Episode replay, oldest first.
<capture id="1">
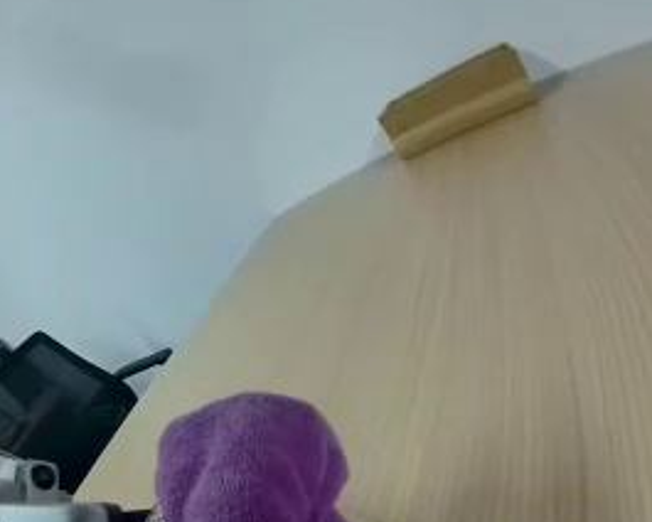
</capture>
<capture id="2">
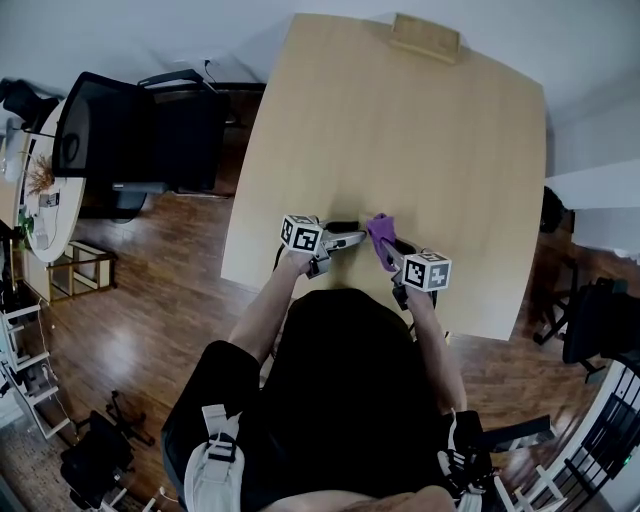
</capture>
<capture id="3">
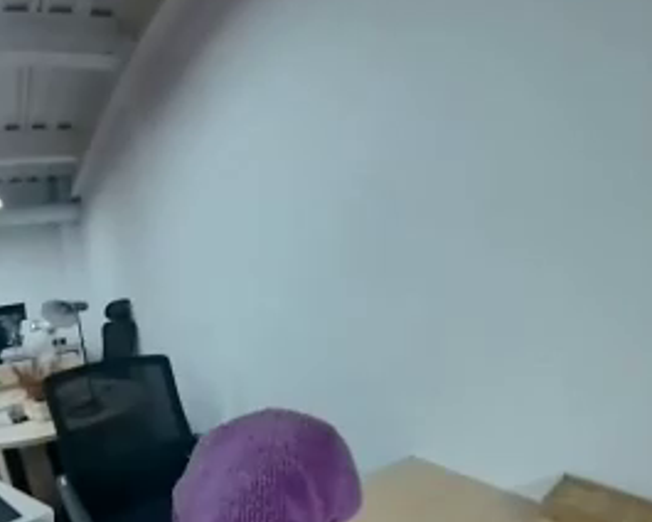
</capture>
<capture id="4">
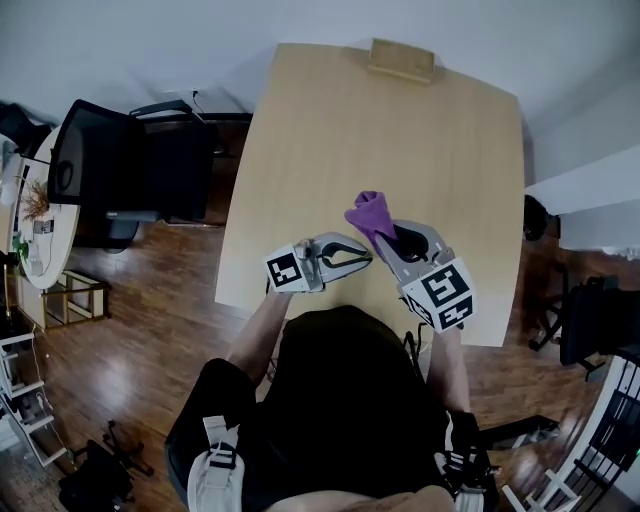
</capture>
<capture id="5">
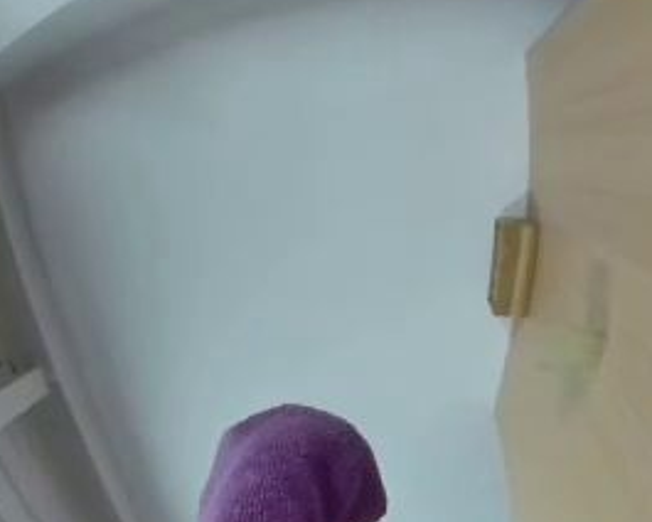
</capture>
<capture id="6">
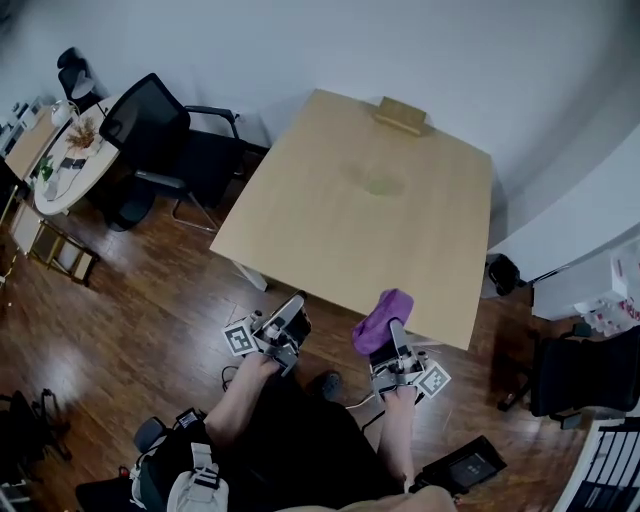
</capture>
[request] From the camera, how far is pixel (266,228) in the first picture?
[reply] 0.892 m
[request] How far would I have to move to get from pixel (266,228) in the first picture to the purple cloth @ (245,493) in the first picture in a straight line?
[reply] 0.827 m
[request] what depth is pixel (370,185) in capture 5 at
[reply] 1.038 m
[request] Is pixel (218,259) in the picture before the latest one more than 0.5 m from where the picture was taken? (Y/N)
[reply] Y
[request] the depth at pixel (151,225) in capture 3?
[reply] 2.079 m
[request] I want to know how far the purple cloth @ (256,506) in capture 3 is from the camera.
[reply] 0.084 m
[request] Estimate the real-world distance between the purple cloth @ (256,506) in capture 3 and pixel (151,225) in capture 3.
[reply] 2.246 m
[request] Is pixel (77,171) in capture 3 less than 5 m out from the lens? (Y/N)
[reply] Y
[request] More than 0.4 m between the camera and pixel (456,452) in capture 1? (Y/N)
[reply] N
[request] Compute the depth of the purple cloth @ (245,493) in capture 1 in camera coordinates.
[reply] 0.086 m
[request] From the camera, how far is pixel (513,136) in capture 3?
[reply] 0.707 m
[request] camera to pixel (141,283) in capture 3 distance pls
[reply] 2.281 m
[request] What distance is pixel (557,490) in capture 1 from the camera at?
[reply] 0.128 m
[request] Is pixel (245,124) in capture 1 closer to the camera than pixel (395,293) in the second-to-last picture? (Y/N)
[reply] Y
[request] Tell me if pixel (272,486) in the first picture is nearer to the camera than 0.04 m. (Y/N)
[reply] N
